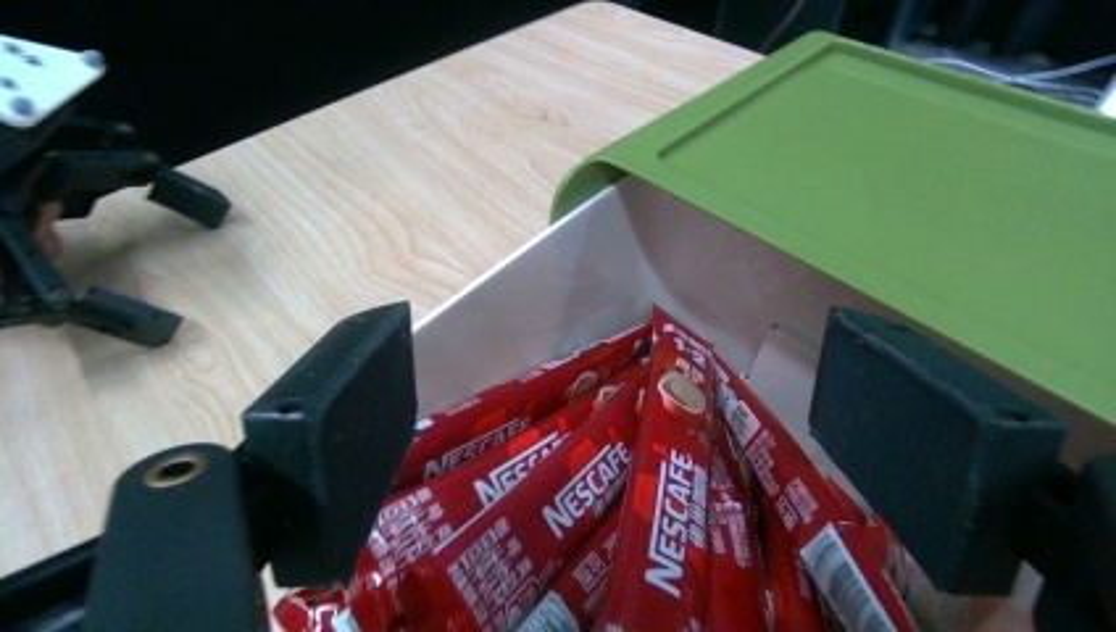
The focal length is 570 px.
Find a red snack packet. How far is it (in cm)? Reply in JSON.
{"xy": [485, 420], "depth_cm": 16.2}
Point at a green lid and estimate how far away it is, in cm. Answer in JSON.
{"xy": [912, 175], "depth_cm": 15.9}
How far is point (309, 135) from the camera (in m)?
0.423
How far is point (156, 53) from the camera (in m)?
0.660
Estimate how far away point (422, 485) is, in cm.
14.2
